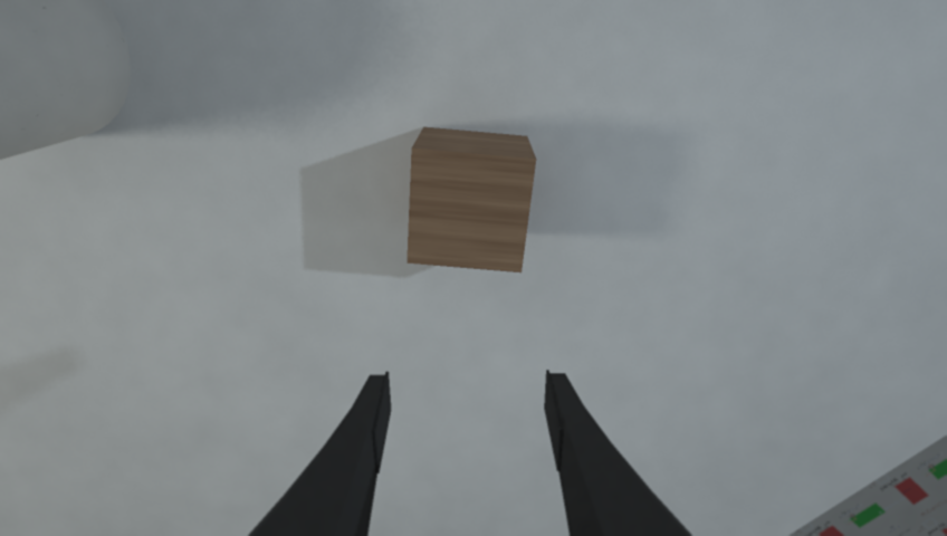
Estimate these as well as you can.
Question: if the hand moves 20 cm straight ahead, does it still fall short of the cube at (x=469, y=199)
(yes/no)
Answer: No

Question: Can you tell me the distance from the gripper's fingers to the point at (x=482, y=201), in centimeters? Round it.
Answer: 11

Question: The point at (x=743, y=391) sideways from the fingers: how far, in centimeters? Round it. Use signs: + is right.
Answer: 15

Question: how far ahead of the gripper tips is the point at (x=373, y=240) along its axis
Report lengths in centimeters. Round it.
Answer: 16

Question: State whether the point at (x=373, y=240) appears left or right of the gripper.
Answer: left

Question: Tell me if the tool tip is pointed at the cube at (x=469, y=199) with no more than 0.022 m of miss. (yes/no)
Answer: Yes

